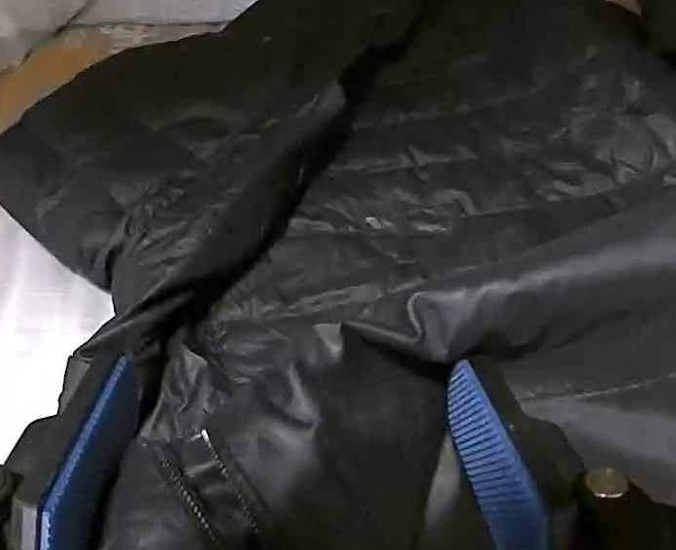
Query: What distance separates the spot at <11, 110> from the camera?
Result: About 15.6 in.
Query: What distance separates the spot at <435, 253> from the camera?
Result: About 9.7 in.
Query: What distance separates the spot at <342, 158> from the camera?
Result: About 11.8 in.
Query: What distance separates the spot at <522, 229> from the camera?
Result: About 10.0 in.
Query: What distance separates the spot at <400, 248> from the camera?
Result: About 9.9 in.
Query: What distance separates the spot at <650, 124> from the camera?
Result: About 11.1 in.
